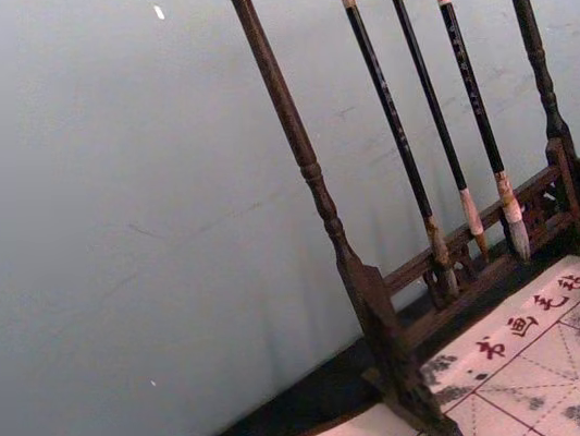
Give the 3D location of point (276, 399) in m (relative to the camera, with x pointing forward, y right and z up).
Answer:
(0.319, -0.009, -0.132)

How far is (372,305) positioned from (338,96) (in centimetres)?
22.6

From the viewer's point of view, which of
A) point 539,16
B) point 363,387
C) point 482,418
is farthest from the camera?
point 539,16

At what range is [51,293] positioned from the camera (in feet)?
1.178

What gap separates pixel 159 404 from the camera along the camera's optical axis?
413 mm

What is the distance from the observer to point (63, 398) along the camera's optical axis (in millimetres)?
384

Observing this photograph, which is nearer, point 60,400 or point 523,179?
point 60,400

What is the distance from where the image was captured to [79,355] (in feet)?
1.244

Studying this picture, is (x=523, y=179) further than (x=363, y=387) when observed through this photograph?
Yes

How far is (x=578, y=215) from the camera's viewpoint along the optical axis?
13.05 inches

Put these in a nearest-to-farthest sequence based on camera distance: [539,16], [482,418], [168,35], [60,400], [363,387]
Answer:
[482,418], [363,387], [168,35], [60,400], [539,16]

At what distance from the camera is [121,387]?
39.8 cm

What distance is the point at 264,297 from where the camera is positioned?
1.380 ft

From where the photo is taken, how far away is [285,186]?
0.401m

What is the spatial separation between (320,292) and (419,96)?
22.2 cm

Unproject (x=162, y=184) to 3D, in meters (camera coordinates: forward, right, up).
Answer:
(0.366, -0.108, 0.029)

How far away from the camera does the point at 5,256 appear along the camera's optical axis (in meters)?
0.341

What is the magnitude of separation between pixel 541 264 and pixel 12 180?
1.331 feet

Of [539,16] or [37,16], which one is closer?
[37,16]

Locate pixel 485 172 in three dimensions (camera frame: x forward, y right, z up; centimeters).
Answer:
(46.8, 21.7, 5.0)

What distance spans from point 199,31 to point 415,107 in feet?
0.722

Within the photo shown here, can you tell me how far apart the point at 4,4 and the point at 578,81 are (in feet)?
1.879

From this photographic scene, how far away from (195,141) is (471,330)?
25.9cm
